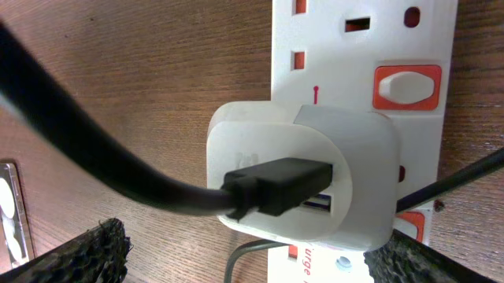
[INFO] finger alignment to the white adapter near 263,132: 0.5 centimeters to the right, 4.0 centimeters up.
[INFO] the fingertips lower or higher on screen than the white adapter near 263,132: Lower.
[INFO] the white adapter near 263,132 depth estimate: 8.1 centimeters.
